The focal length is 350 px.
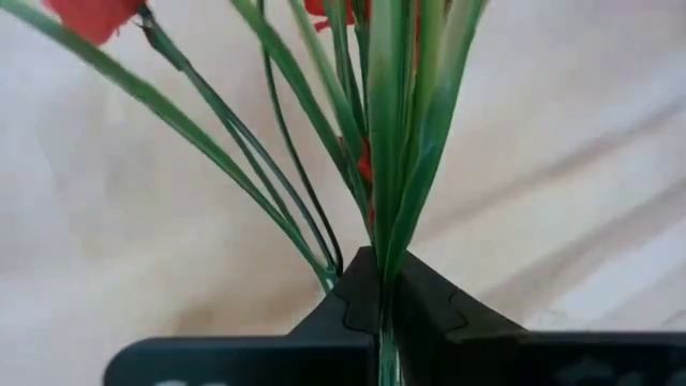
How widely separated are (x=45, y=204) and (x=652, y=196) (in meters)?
0.318

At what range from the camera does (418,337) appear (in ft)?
0.229

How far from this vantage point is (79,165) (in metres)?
0.146

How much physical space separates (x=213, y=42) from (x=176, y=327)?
0.130 m

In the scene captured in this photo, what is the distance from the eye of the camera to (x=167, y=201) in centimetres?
15.2

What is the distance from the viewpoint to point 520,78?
19.5cm

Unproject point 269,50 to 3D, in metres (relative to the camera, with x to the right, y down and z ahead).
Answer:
(-0.036, -0.070, 0.164)

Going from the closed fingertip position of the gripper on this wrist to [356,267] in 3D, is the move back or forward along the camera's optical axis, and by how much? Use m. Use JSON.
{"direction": "back", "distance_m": 0.021}

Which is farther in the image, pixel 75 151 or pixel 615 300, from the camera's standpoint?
pixel 615 300

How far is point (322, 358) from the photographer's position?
35 mm

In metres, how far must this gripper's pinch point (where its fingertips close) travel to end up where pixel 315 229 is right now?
0.060

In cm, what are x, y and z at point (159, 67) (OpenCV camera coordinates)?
(-8.4, -5.9, 15.5)

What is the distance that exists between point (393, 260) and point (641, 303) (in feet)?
0.653

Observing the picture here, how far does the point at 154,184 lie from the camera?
0.152m

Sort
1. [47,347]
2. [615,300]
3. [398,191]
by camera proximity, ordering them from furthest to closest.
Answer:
[615,300] > [47,347] > [398,191]

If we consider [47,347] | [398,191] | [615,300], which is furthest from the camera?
[615,300]

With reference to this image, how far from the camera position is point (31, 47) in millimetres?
145

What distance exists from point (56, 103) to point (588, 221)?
27.3 centimetres

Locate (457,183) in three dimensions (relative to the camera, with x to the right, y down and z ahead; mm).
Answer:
(58, -7, 182)

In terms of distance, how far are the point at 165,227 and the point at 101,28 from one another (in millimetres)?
92

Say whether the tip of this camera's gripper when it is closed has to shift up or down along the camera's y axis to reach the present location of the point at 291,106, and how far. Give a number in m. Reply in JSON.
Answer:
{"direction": "up", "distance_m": 0.062}

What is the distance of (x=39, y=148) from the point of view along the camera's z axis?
0.470 feet

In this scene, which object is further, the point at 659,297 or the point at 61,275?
the point at 659,297

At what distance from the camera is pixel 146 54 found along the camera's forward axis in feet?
0.505

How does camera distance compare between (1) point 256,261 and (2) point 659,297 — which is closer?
(1) point 256,261

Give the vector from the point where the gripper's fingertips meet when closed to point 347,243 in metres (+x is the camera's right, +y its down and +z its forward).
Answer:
(-0.009, 0.003, 0.058)

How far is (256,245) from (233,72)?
0.267 ft
